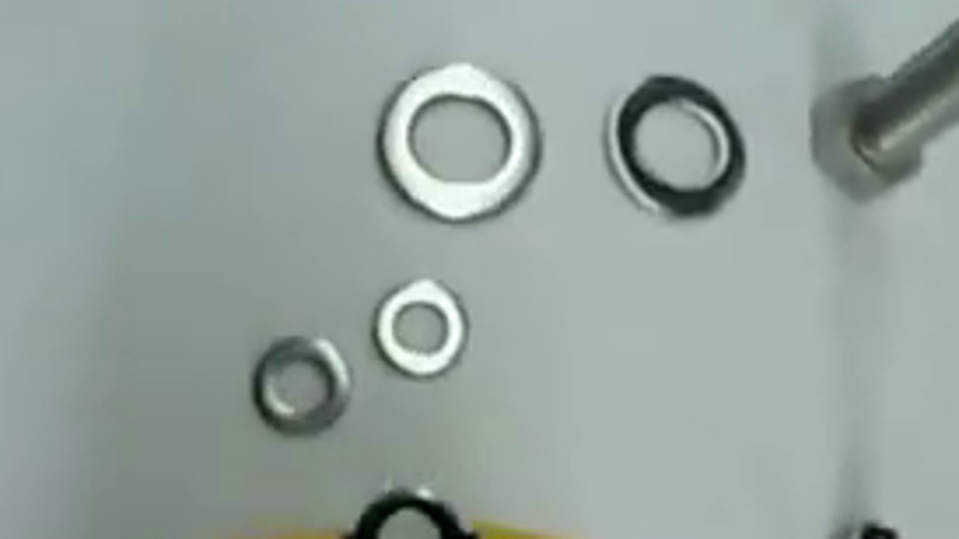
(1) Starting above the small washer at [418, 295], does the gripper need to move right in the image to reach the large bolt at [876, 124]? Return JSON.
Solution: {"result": "yes"}
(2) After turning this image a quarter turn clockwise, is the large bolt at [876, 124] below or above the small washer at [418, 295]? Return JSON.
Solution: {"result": "below"}
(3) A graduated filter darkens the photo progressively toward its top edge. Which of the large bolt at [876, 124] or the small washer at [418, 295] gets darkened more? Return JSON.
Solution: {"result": "the large bolt"}
